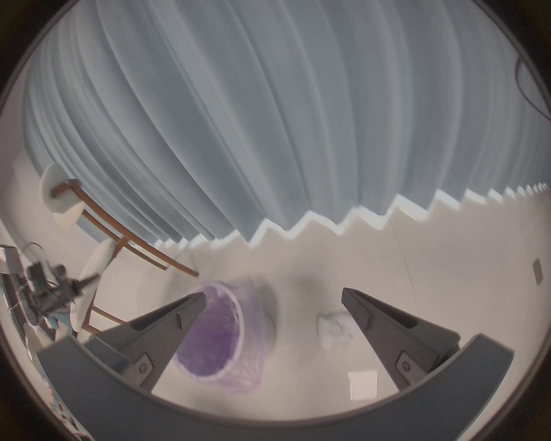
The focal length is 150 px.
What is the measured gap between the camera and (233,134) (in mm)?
346

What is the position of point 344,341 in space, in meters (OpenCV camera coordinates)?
(0.191, 0.333, 0.311)

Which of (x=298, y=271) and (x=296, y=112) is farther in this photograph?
(x=298, y=271)

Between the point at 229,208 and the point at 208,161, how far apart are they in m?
0.182

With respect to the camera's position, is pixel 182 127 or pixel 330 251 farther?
pixel 330 251

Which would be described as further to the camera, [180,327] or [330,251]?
[330,251]

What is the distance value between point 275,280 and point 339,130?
50.4 centimetres

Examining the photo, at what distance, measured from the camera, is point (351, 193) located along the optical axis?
18.10 inches

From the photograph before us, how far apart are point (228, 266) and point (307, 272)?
356 mm

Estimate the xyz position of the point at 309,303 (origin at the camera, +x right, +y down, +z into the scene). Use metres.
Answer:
(0.110, 0.265, 0.427)

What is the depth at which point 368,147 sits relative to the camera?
321mm

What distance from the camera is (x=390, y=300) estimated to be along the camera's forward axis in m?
0.322

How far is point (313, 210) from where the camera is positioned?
611 millimetres

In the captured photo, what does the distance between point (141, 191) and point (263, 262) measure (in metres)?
0.653

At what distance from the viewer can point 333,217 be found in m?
0.529

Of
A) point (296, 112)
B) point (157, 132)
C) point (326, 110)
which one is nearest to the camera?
point (326, 110)

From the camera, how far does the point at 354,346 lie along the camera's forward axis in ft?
0.944

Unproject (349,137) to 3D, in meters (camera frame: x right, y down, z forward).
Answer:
(0.186, -0.205, 0.317)

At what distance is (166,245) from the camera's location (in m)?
0.953

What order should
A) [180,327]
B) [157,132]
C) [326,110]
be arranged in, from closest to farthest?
[180,327] → [326,110] → [157,132]

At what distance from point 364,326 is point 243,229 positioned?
583 mm

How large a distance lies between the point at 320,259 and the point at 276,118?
46.5 cm

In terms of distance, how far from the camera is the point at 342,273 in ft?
1.441
